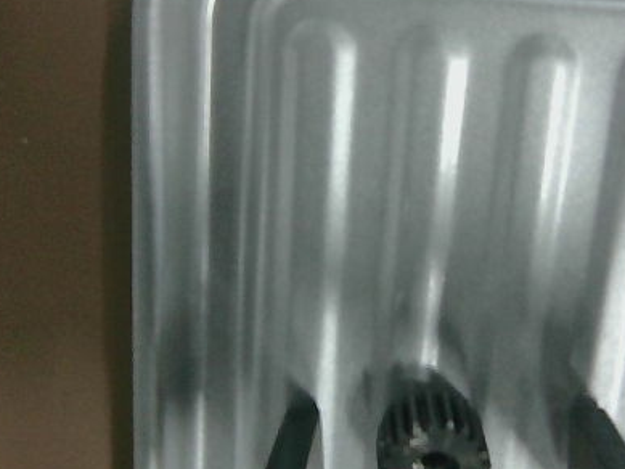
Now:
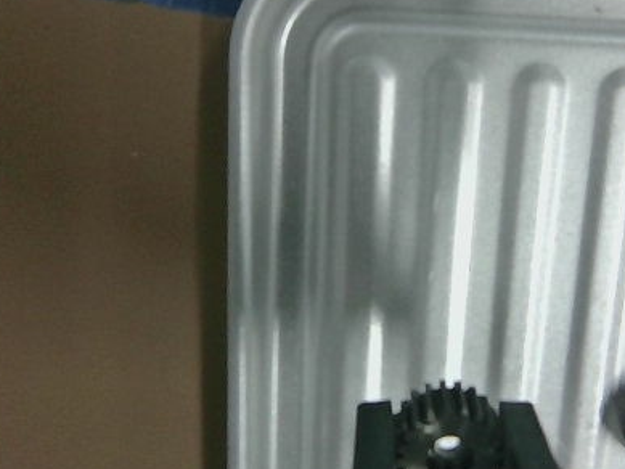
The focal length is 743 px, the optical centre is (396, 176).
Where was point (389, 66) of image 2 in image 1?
[348, 34]
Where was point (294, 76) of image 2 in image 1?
[225, 43]
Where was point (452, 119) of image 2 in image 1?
[428, 104]
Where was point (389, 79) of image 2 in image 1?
[348, 50]
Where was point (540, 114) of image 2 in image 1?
[542, 100]
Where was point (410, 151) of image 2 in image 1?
[374, 144]
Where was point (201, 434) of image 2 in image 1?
out of view
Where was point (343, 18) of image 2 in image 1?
out of view
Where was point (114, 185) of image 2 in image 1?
[2, 177]
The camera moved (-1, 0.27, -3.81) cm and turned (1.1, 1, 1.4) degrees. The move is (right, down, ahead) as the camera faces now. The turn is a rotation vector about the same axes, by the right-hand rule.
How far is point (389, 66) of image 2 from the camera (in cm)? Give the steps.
Same point in image 1: (348, 34)
Lens distortion: small
With the camera's turn undone = (348, 34) rotated by (-1.1, -1, -1.4) degrees = (332, 50)
Shift in x = 332 - 389 = -57 px
Pixels from centre = 332 - 396 = -64 px
Depth = (focal length * move right - pixels from centre * move ahead) / shift = (743 * (-1) - (-64) * (-3.81)) / (-57) = (-743 - 243.84) / (-57) = -986.84 / (-57) = 17.3 cm
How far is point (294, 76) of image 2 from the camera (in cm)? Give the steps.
Same point in image 1: (225, 43)
Lens distortion: small
With the camera's turn undone = (225, 43) rotated by (-1.1, -1, -1.4) degrees = (209, 62)
Shift in x = 209 - 294 = -85 px
Pixels from centre = 209 - 396 = -187 px
Depth = (focal length * move right - pixels from centre * move ahead) / shift = (743 * (-1) - (-187) * (-3.81)) / (-85) = (-743 - 712.47) / (-85) = -1455.47 / (-85) = 17.1 cm
